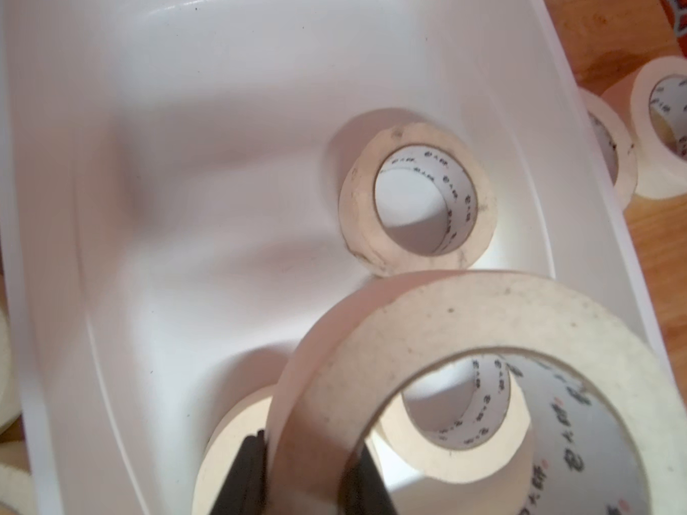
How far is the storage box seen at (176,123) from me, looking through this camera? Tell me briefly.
About 0.250m.
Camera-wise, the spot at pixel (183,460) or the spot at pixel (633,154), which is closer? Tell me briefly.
Going with the spot at pixel (183,460).
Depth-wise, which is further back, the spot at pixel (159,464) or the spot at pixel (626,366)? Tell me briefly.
The spot at pixel (159,464) is more distant.
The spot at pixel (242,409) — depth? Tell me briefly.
The camera is 0.204m from the spot at pixel (242,409).
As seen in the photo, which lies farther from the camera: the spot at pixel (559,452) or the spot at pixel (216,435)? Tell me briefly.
Probably the spot at pixel (216,435).
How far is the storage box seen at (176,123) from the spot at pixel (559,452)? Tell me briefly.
About 0.284m.
